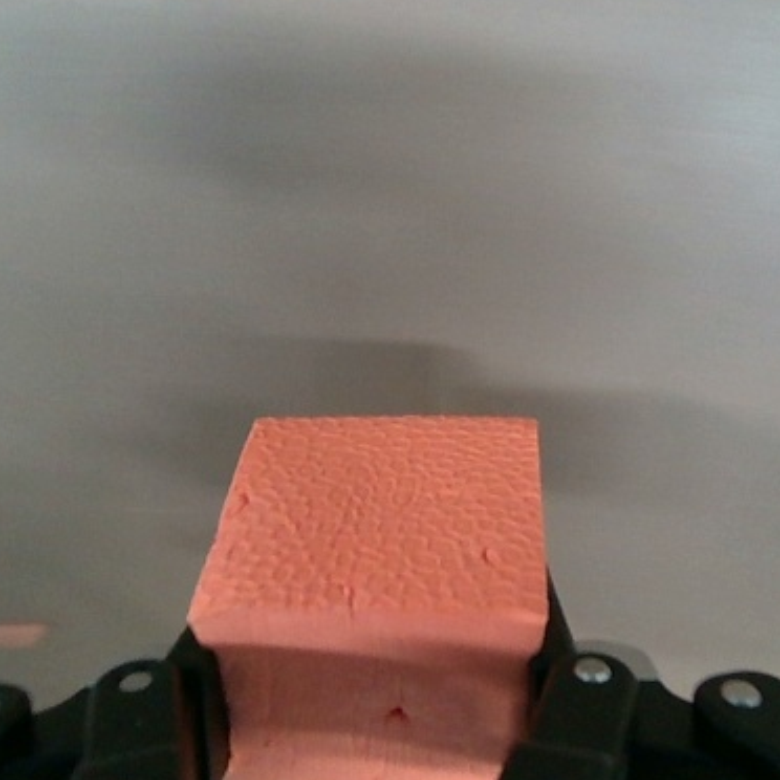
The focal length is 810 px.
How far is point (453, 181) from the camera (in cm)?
21.4
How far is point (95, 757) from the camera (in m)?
0.093
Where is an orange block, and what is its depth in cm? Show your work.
Location: (367, 607)
Edge pixels: (191, 612), (546, 612)
Span in pixels = 546 - 191 = 355 px
Physical span ≈ 5.4 cm
Depth = focal length * physical span / span in pixels = 810 * 5.4 / 355 = 12.3 cm
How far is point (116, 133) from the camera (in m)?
0.226
